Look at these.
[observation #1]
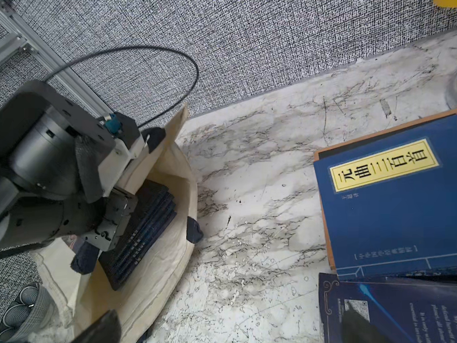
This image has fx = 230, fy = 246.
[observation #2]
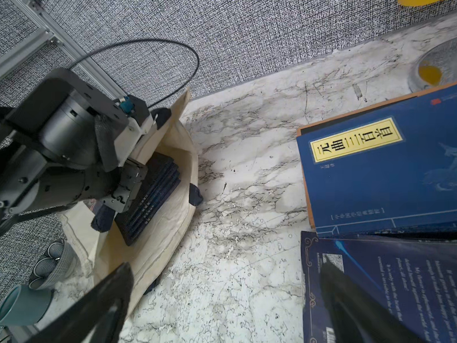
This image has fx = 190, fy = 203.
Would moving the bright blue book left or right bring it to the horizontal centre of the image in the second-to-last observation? Left
